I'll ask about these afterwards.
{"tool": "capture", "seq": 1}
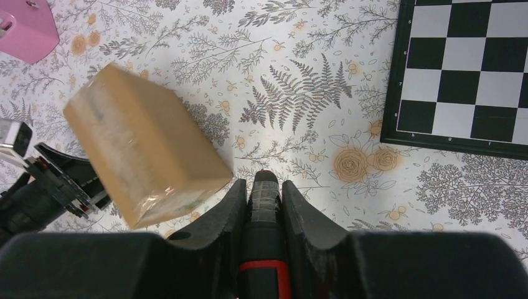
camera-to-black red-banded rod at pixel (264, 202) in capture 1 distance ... 12 cm.
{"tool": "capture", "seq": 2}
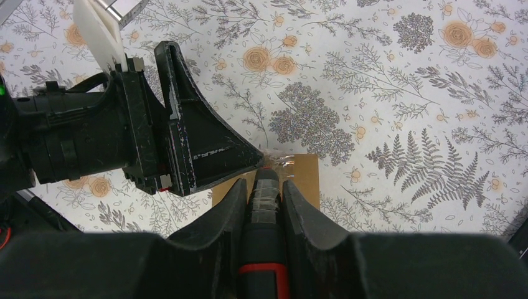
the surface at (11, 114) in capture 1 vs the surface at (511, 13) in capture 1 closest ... The surface at (511, 13) in capture 1.
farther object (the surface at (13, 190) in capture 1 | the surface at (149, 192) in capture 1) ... The surface at (13, 190) in capture 1.
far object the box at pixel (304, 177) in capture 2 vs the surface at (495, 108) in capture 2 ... The surface at (495, 108) in capture 2.
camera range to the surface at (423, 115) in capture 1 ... 29 cm.
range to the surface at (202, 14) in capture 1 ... 42 cm.
